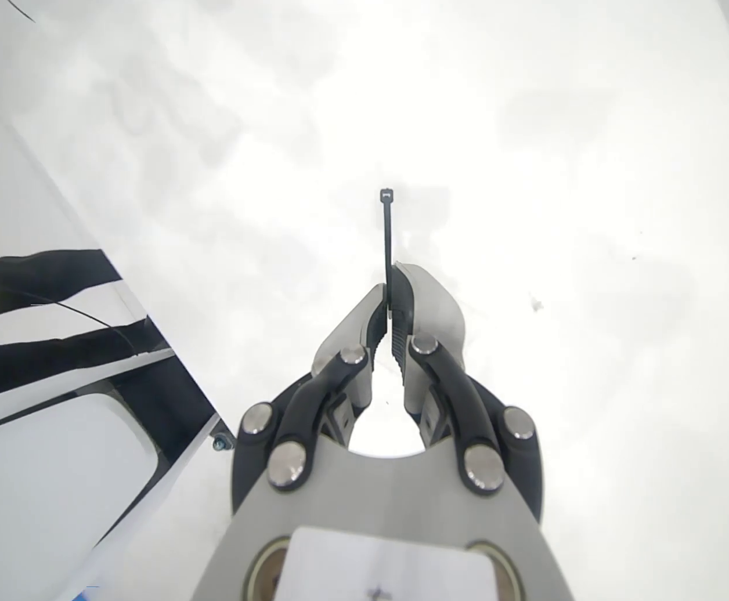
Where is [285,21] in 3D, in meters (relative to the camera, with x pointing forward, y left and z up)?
(0.218, 0.070, 0.249)

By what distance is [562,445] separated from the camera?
254mm

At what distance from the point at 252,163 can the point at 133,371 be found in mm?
605

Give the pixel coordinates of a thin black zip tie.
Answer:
(388, 227)

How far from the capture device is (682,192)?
0.17 meters

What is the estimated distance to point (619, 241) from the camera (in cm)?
19.0

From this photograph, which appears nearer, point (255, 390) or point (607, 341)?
point (607, 341)

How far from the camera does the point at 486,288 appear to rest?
0.23m

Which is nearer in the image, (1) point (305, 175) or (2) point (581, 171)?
(2) point (581, 171)

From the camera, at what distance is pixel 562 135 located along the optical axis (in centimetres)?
18.0

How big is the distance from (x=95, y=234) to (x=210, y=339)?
7.65 inches

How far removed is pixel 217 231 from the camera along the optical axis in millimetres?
301

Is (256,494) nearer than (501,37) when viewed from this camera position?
Yes

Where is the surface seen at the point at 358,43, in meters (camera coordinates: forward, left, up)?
(0.206, 0.005, 0.221)

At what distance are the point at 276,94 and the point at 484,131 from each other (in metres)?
0.20

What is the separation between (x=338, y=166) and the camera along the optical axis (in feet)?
0.79

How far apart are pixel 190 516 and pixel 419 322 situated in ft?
8.43

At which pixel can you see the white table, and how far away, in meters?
[545,140], 0.185 meters

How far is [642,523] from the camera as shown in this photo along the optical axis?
9.82 inches
